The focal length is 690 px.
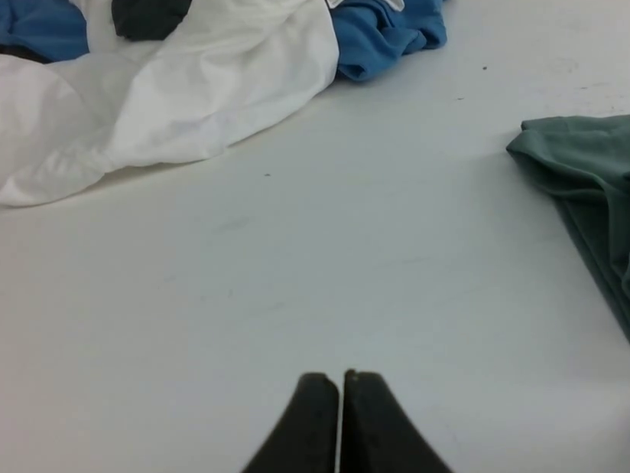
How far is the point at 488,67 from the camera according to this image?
0.491m

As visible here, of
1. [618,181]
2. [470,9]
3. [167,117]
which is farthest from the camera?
[470,9]

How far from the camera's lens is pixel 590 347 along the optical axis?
28.2 centimetres

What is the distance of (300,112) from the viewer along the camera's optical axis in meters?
0.472

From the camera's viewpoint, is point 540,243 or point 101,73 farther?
point 101,73

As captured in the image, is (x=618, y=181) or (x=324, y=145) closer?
(x=618, y=181)

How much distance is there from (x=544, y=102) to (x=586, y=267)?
161mm

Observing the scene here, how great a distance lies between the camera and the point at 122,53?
1.671ft

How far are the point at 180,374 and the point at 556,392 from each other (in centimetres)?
15.5

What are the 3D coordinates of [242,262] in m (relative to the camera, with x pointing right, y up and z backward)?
(-0.037, -0.014, -0.354)

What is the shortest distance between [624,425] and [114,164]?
303 mm

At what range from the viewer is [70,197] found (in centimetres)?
42.2

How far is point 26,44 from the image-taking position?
55.0cm

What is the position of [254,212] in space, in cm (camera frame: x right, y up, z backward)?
(-3.4, 1.3, -38.7)

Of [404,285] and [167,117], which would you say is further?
[167,117]

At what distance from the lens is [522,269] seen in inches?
12.75

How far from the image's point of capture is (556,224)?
0.346m

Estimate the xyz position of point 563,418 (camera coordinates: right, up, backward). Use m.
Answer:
(0.093, -0.068, -0.257)

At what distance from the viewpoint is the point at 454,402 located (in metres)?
0.269

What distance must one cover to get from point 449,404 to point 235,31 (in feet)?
0.978

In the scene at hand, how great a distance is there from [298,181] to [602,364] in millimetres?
200

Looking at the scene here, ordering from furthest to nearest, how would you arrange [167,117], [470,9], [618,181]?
[470,9], [167,117], [618,181]
